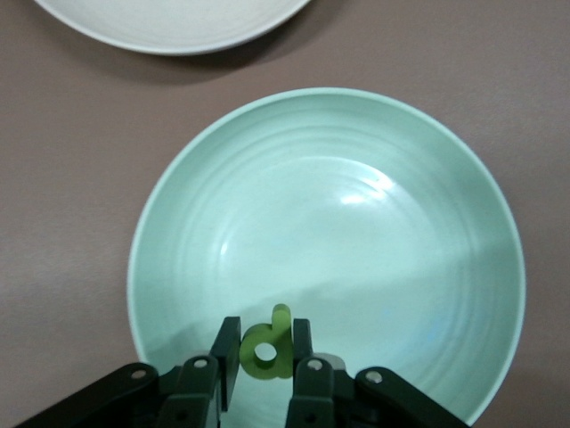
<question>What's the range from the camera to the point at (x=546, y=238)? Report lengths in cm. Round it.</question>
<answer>20 centimetres</answer>
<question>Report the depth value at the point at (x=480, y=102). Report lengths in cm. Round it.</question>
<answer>20 centimetres</answer>
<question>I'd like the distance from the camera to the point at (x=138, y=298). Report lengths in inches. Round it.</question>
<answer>7 inches</answer>
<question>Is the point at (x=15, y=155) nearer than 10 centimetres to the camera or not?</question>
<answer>nope</answer>
